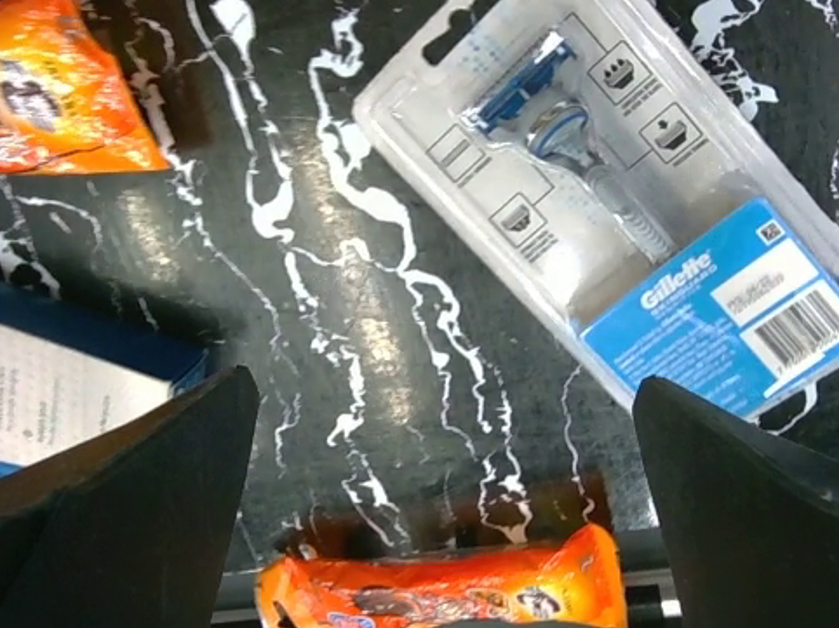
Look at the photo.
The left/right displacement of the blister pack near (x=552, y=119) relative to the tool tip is 4 cm to the right.
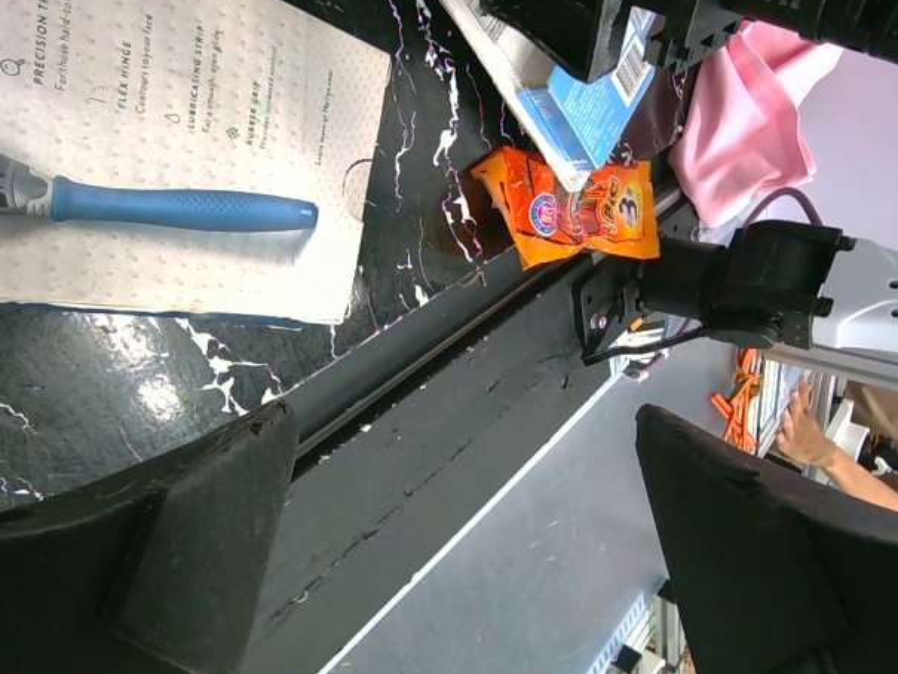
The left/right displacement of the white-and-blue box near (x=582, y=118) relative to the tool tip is 6 cm to the right.
